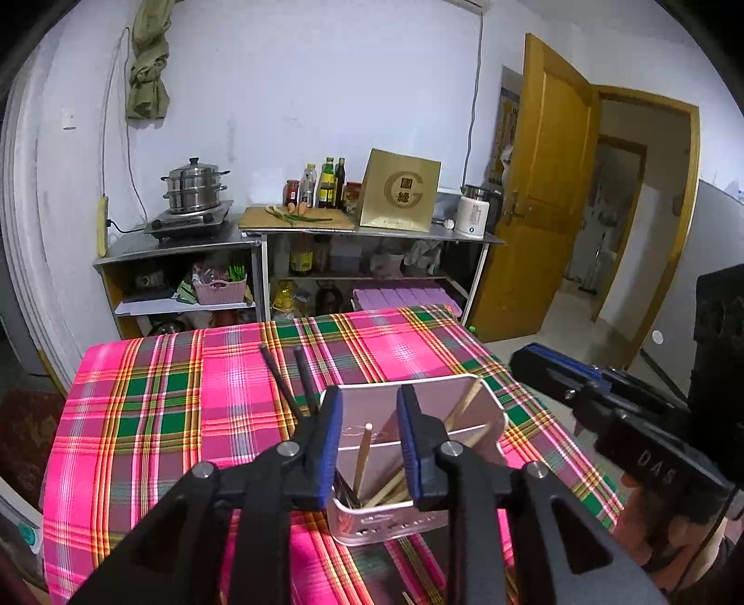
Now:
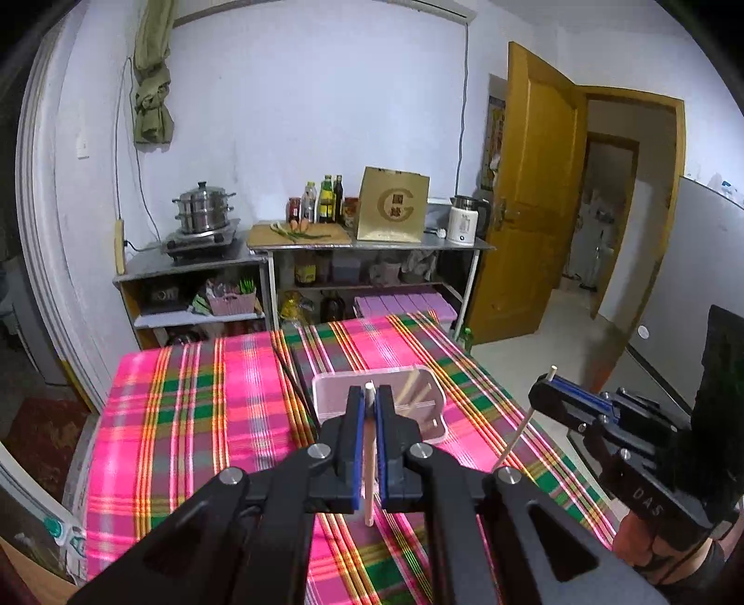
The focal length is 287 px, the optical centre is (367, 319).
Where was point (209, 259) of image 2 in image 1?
[197, 241]
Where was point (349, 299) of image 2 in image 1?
[347, 292]
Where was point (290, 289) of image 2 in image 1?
[284, 278]
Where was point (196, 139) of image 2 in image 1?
[192, 115]
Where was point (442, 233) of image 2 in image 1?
[450, 224]
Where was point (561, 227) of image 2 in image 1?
[569, 226]
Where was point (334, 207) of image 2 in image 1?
[334, 191]
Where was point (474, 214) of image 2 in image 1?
[486, 205]
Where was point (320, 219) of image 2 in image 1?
[319, 204]
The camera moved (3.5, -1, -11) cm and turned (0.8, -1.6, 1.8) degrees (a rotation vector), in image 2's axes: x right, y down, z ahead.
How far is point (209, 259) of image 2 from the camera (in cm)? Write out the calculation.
Match in image 1: (197, 241)
Lens distortion: too large to triangulate
Estimated depth ≈ 100.8 cm
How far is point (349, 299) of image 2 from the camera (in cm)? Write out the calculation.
Match in image 1: (347, 292)
Lens distortion: small
Corrected for the turn = (347, 292) rotated by (-0.8, 1.6, -1.8) degrees = (354, 297)
Shift in x = 354 - 349 = 5 px, too small to triangulate
Estimated depth ≈ 166.7 cm
